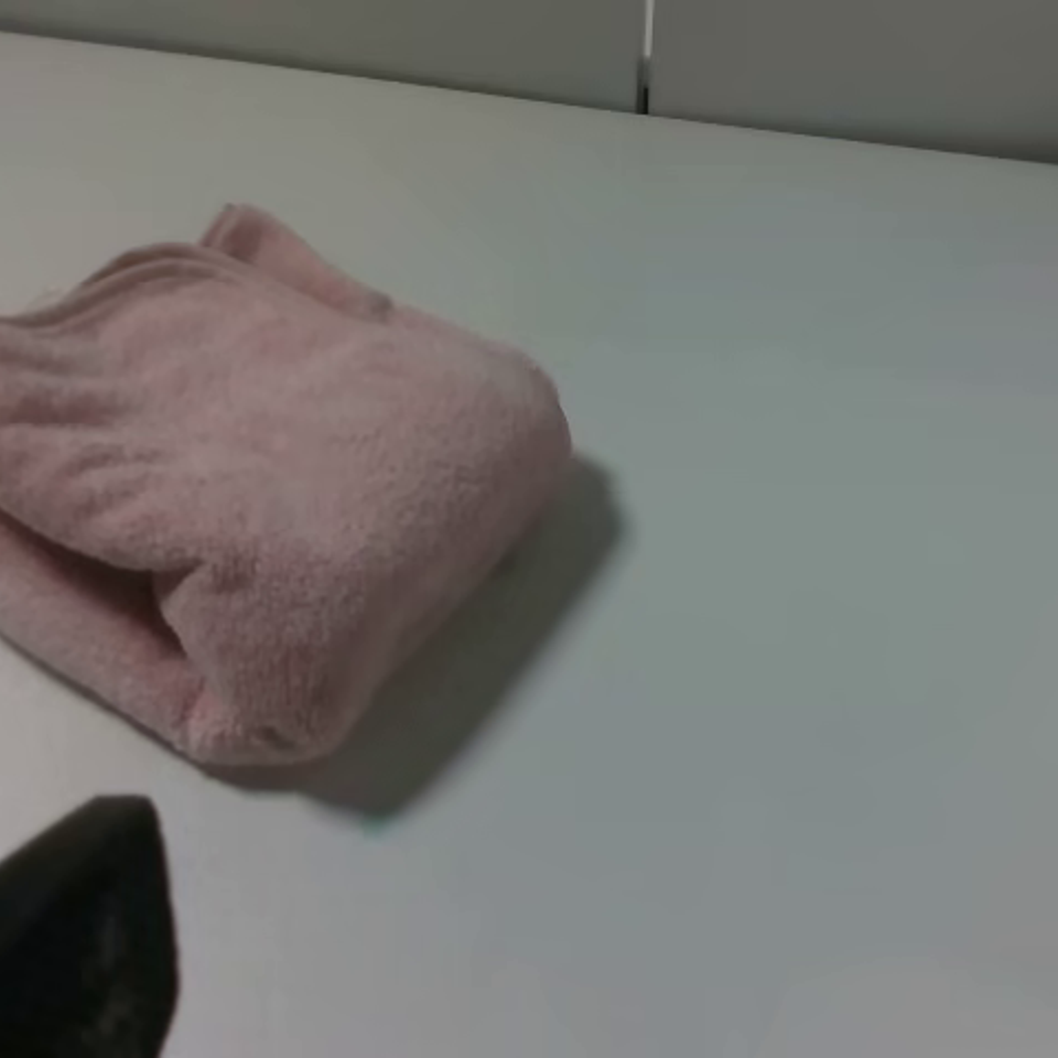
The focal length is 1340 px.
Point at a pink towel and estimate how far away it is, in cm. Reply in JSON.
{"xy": [245, 468], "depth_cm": 40.3}
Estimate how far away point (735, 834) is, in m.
0.41
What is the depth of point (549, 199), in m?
0.63
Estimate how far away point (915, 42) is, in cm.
69.1
